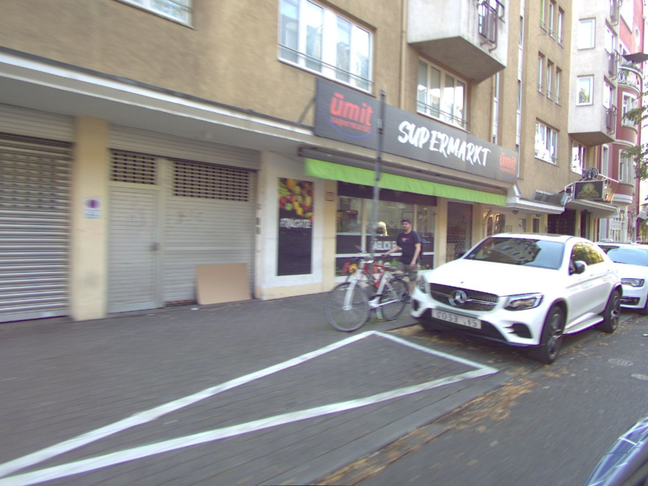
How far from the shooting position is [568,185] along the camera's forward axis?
17.3m

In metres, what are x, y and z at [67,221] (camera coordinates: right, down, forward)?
(-4.02, -0.33, 6.12)

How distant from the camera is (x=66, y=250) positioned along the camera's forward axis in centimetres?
616

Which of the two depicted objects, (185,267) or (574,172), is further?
(574,172)

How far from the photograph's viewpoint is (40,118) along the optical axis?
5642 millimetres

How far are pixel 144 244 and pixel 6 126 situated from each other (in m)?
2.51

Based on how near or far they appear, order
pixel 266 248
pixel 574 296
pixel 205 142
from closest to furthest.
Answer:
pixel 574 296 < pixel 205 142 < pixel 266 248

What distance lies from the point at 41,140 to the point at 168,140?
1876mm

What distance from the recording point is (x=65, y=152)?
19.9 ft

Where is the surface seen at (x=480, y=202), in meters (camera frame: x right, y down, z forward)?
(5.59, -1.40, 14.66)

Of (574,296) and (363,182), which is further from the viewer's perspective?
(363,182)

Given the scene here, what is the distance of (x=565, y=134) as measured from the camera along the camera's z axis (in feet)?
65.8

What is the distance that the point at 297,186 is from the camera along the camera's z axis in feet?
28.7

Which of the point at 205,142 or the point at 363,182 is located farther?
the point at 363,182

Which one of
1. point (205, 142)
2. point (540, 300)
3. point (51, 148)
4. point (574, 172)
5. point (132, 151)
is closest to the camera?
point (540, 300)

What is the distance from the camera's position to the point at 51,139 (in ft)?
19.4

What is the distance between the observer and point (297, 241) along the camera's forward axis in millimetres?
8768

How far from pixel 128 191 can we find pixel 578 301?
7.12 metres

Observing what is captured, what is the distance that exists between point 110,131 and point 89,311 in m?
2.75

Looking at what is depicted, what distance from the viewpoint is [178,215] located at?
7314mm

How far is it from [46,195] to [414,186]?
761cm

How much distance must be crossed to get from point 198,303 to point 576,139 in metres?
22.1

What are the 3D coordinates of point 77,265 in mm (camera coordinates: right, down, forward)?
(-3706, 320, 5906)
